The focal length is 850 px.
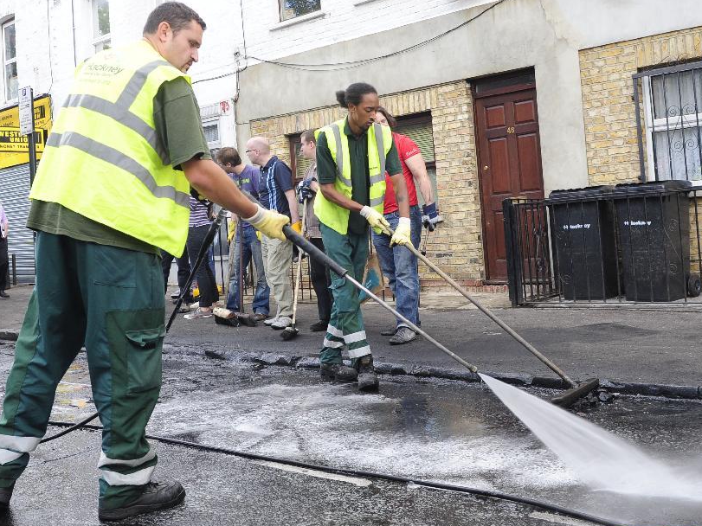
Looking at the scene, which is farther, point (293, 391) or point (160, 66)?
point (293, 391)

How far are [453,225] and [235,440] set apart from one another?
809 centimetres

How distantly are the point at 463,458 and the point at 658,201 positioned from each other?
603 cm

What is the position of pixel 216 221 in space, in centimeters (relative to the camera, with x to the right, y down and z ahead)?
(-94, -29, 597)

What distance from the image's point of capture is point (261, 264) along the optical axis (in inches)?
385

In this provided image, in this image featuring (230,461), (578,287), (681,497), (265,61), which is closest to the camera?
(681,497)

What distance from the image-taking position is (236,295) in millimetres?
10453

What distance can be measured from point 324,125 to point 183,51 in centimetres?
1003

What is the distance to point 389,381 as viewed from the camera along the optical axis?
239 inches

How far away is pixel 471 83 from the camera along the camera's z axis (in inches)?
468

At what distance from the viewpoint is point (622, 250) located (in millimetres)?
9322

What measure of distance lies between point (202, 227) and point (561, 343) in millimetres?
4952

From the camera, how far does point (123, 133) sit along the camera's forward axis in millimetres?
3301

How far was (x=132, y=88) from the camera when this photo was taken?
3302mm

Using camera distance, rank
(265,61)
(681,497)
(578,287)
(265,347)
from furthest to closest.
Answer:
(265,61) → (578,287) → (265,347) → (681,497)

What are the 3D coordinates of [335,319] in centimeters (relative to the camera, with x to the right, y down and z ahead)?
(-11, 40, 603)

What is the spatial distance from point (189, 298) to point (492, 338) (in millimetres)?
5189

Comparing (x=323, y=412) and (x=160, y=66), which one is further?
(x=323, y=412)

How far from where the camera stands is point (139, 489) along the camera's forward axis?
10.8ft

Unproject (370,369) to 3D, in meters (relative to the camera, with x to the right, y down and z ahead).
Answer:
(0.14, 0.73, 5.80)

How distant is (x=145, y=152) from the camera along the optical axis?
333 centimetres

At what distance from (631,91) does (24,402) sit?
8.85 metres

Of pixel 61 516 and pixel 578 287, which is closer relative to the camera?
pixel 61 516
